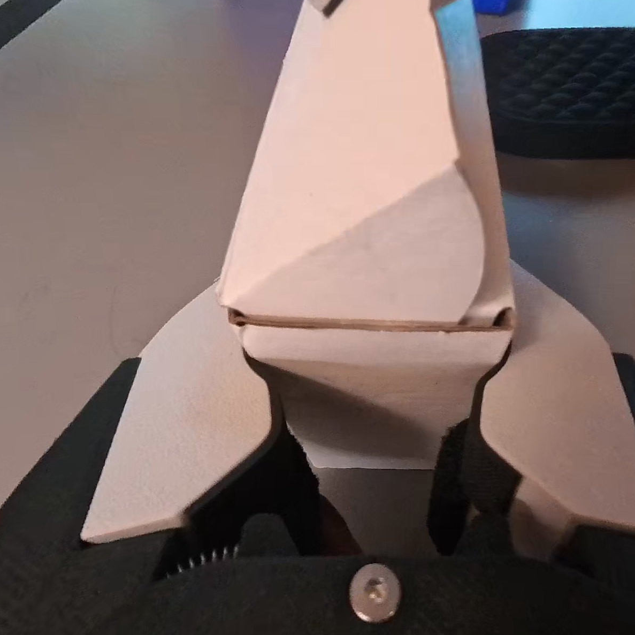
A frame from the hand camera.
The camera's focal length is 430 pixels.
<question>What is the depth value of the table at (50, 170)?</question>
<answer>281 millimeters</answer>
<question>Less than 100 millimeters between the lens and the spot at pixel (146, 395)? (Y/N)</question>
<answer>Y</answer>
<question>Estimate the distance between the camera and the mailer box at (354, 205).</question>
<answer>80 millimeters</answer>
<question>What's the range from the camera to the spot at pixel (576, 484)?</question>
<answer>61 millimeters</answer>
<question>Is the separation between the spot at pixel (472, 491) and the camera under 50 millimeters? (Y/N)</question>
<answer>N</answer>
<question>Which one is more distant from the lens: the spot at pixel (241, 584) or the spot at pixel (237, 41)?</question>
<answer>The spot at pixel (237, 41)</answer>
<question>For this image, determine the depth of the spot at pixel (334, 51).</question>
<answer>100 millimeters</answer>
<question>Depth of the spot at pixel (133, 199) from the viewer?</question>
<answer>259 millimeters</answer>
